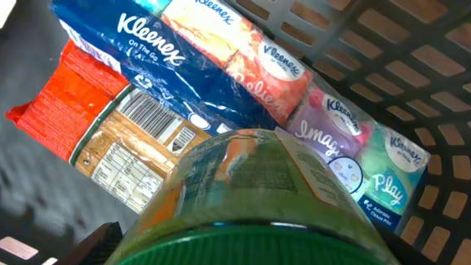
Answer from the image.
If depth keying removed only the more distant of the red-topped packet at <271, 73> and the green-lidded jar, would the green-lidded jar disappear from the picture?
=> no
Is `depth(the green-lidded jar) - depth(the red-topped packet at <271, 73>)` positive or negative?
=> negative
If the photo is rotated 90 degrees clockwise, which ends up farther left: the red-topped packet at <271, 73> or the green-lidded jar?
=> the green-lidded jar
